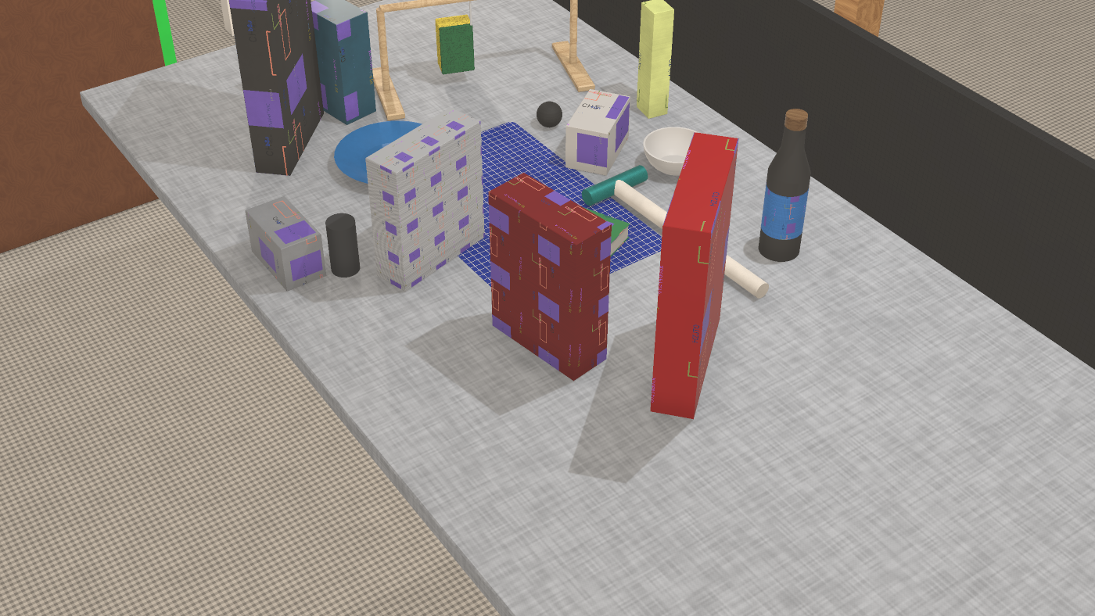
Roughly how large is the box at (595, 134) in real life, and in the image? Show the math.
Actual size ≈ 13.6 cm
Edges: (589, 171), (604, 91)
Apparent size = sqrt((604 - 589)^2 + (171 - 91)^2) = 81 px
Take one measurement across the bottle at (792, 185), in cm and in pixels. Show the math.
Actual size ≈ 5.7 cm
Edges: (766, 182), (808, 188)
Apparent size = sqrt((808 - 766)^2 + (188 - 182)^2) = 42 px
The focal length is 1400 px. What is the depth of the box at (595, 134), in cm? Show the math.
Depth = focal length * actual size / apparent size = 1400 * 13.6 / 81 = 235.1 cm
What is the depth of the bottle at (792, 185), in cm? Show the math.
Depth = focal length * actual size / apparent size = 1400 * 5.7 / 42 = 190.0 cm
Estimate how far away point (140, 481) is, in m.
2.834
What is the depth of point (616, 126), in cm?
219.5
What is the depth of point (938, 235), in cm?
210.3
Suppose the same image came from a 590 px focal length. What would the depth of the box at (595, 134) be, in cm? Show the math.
Depth = focal length * actual size / apparent size = 590 * 13.6 / 81 = 99.1 cm
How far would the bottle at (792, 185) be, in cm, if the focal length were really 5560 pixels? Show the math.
Depth = focal length * actual size / apparent size = 5560 * 5.7 / 42 = 754.6 cm
